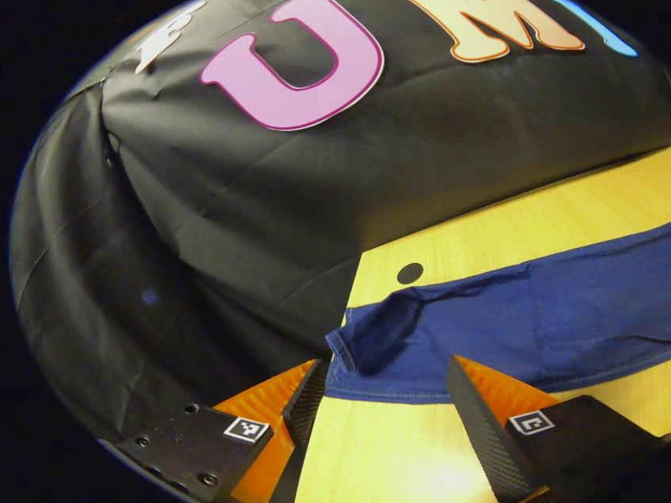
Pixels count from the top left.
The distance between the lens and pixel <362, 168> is four hundred sixty-four millimetres.
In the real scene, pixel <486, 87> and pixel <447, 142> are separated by one hundred forty-six millimetres, point to point.
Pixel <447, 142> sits three hundred eighty-six millimetres from the camera.
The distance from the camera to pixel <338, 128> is four hundred twenty millimetres.
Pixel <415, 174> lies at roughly four hundred forty-seven millimetres from the camera.
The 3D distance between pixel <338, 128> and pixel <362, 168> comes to one hundred three millimetres.
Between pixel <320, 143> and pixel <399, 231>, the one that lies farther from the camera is pixel <399, 231>.
